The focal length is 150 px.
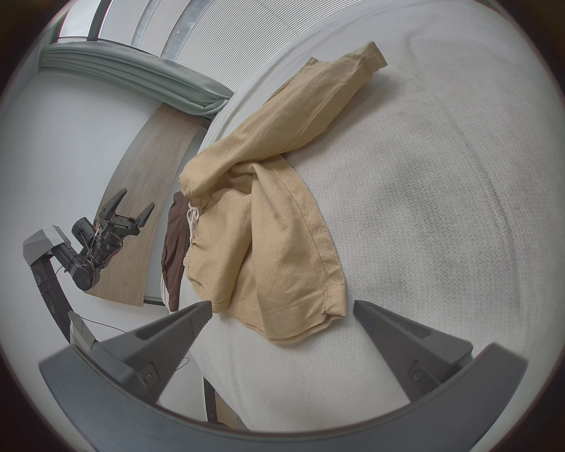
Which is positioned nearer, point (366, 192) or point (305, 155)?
point (366, 192)

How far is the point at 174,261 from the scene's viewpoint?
44.5cm

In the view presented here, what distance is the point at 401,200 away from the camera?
7.9 centimetres

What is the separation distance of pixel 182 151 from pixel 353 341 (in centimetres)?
129.2

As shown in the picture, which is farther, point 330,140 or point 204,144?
point 204,144

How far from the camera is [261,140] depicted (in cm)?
15.2

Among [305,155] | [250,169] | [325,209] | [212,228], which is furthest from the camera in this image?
[212,228]

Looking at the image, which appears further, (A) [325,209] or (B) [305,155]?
(B) [305,155]

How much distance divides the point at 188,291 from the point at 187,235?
0.16 meters

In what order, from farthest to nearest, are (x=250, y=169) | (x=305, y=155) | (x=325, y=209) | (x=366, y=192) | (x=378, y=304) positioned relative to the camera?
(x=250, y=169) → (x=305, y=155) → (x=325, y=209) → (x=366, y=192) → (x=378, y=304)

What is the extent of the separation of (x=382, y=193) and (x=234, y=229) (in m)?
0.14

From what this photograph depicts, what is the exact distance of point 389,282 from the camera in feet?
0.24

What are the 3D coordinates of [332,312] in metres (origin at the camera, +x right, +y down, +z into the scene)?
(0.033, 0.055, 0.088)

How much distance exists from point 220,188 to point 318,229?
20.6 centimetres

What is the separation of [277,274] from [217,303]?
0.363 feet

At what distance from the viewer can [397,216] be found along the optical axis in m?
0.08

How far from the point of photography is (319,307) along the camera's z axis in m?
0.10

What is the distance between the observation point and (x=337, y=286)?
9.3 centimetres

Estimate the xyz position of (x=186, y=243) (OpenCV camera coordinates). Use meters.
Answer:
(-0.274, 0.049, 0.391)

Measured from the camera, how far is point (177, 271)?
15.69 inches

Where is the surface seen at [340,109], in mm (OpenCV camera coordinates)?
(54, -110, 116)

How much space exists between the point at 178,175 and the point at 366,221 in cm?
115.4

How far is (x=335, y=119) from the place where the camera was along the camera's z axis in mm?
134
